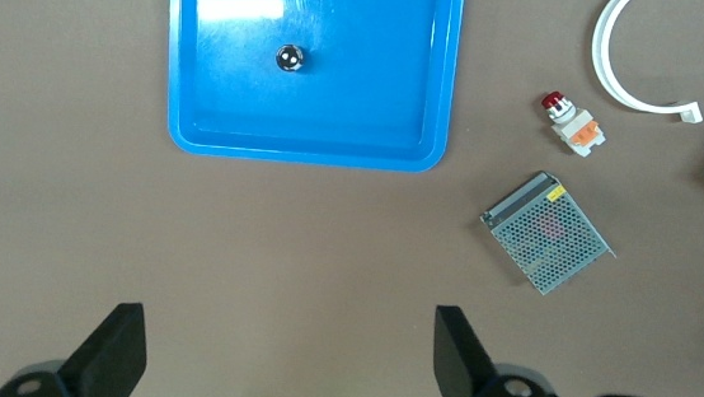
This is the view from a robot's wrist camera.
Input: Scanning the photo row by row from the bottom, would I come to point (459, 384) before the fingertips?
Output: Yes.
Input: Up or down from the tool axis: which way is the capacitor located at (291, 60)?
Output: You'd move up.
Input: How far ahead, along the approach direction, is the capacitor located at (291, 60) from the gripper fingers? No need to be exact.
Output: About 40 cm along the axis.
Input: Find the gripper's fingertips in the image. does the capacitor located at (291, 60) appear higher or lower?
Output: The capacitor located at (291, 60) is higher in the image.
